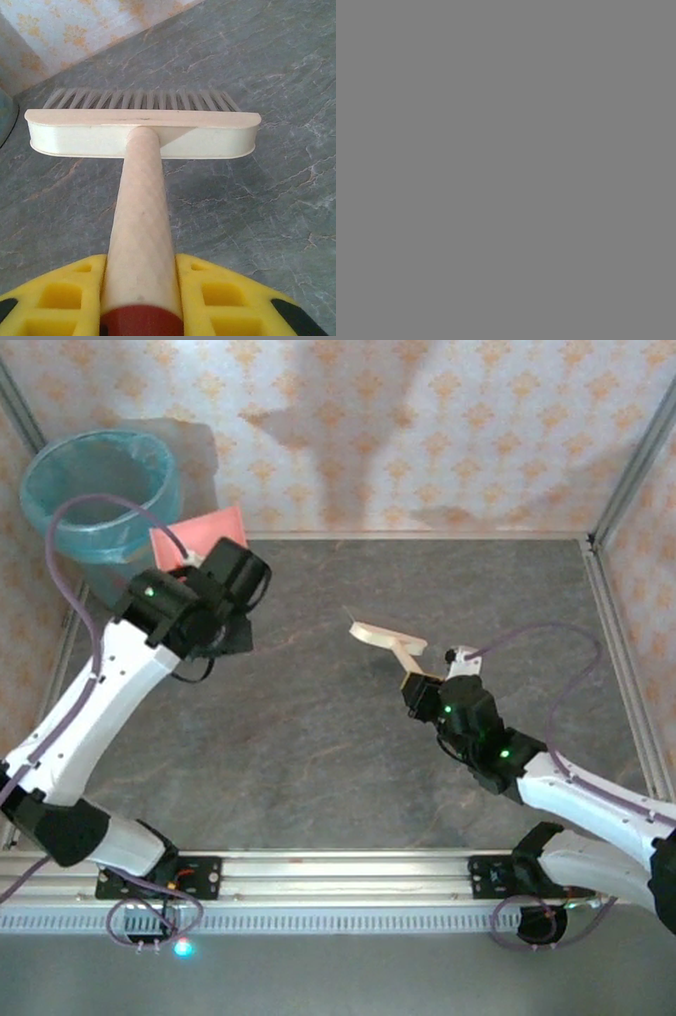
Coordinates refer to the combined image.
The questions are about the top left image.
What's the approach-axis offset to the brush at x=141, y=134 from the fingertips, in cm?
8.2
